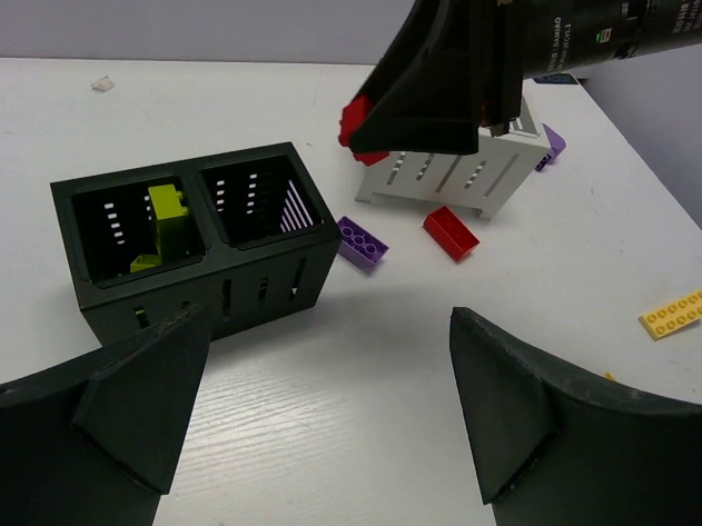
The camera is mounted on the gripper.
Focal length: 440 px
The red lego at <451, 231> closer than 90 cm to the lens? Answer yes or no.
Yes
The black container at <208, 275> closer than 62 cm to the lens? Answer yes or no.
Yes
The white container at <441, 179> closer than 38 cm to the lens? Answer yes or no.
No
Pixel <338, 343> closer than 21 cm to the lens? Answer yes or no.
No
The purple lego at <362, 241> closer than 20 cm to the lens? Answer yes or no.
No
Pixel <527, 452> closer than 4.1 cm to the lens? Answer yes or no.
No
